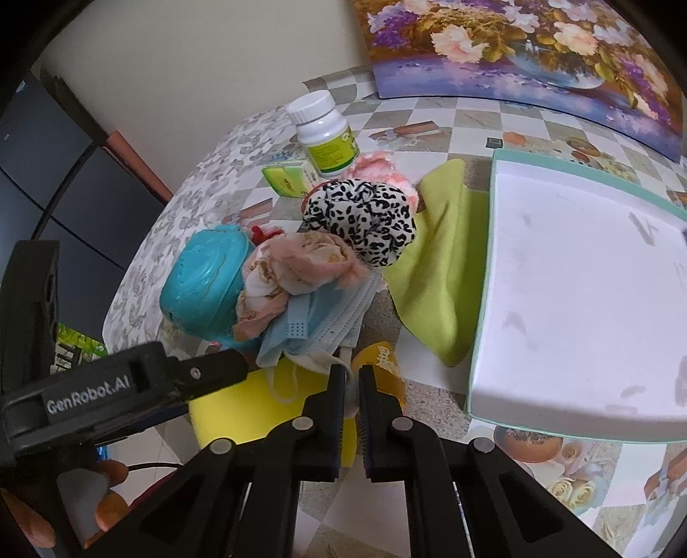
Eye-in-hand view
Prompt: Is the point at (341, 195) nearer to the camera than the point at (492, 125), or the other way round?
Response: It's the point at (341, 195).

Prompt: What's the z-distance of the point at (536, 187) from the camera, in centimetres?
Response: It's roughly 18.6 centimetres from the lens.

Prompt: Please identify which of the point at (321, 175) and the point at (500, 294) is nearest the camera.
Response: That's the point at (500, 294).

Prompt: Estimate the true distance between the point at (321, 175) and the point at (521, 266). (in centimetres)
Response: Straight line: 23.3 centimetres.

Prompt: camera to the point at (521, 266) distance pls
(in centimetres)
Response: It's roughly 16.6 centimetres from the lens.

